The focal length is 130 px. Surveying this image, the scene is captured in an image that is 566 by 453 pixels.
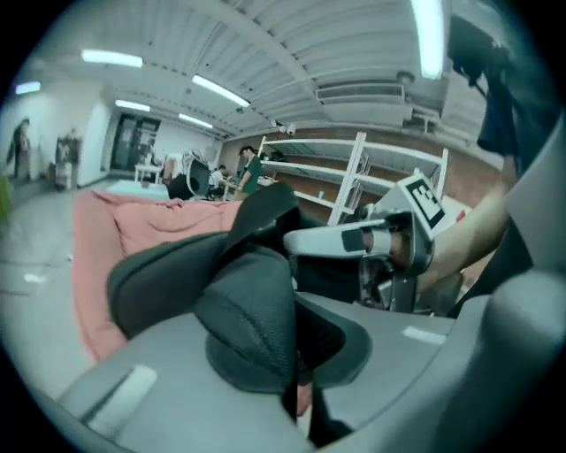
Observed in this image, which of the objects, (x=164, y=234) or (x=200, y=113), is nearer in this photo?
(x=164, y=234)

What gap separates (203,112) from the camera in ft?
11.279

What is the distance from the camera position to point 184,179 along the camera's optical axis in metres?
1.278

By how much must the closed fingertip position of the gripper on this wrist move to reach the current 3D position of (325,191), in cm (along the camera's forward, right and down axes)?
(230.8, 81.5, -70.7)

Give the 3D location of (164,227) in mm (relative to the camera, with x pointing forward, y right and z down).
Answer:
(335, -367, 6)

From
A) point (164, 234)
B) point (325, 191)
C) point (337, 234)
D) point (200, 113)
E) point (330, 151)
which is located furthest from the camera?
point (200, 113)

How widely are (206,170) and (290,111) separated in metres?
2.678

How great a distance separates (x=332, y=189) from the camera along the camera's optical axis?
232.1cm

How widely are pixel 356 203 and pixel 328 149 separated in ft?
3.279

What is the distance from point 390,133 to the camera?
1585 millimetres

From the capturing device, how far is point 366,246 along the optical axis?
115 millimetres

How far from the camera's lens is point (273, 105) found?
2.620m

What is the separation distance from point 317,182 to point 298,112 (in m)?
1.951

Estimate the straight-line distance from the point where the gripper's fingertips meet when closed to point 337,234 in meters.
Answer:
0.063

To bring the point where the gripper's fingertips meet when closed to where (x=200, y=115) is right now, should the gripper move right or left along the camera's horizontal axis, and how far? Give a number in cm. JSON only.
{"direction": "left", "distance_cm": 293.6}

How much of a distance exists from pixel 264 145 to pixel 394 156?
8.422 feet

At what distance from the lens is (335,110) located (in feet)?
5.746

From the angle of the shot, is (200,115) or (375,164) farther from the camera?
(200,115)

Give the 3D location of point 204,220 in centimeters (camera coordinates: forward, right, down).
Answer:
(45.9, -29.1, -2.0)

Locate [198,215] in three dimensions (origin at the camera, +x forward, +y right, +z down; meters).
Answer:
(0.445, -0.309, -0.039)

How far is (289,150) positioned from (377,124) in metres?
1.760

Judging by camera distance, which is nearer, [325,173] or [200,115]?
[325,173]

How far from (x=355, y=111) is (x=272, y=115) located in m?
2.480

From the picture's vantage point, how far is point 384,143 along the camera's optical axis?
5.511 ft

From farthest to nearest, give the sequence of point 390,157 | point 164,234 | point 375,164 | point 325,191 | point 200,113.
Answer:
point 200,113
point 325,191
point 375,164
point 390,157
point 164,234

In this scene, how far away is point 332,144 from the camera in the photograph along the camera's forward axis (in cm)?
169.1
